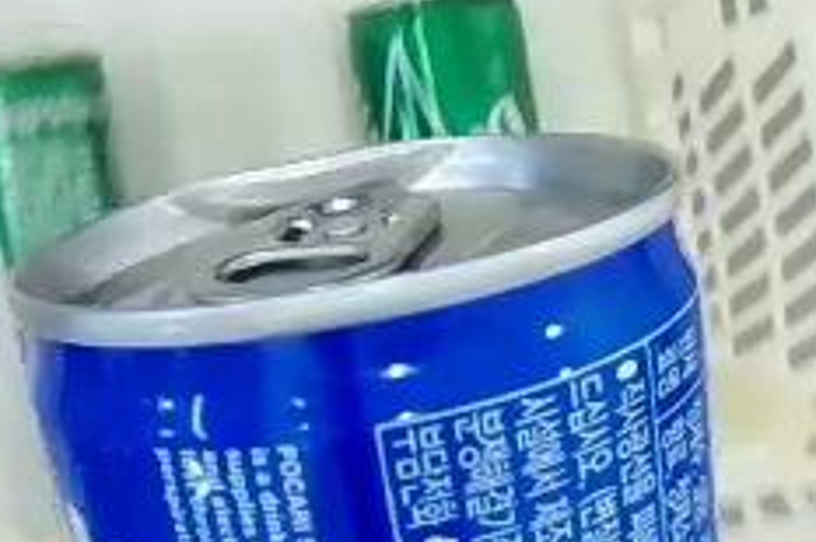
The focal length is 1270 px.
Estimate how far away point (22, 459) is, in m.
0.39
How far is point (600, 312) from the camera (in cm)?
8.6
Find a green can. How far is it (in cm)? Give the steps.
Pixel: (443, 68)
Edges: (358, 81), (528, 52)
Size in pixels = √((528 − 358)² + (81 − 52)²) = 172 px
True size ≈ 4.5 cm
Depth = focal length × true size ÷ size in pixels = 1270 × 4.5 ÷ 172 = 33.2 cm
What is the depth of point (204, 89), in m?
0.39
